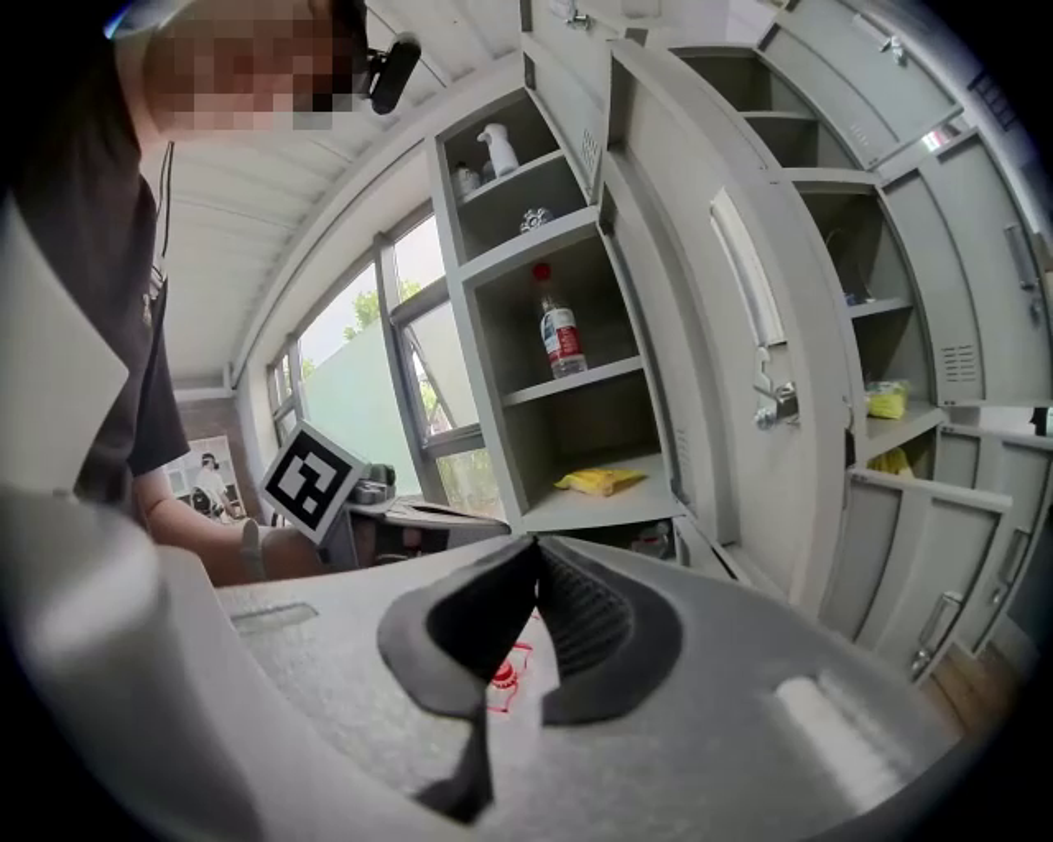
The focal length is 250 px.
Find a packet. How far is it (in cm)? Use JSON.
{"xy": [601, 482], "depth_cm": 40.0}
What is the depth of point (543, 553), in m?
0.095
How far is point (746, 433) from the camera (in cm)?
15.1
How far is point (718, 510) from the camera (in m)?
0.185
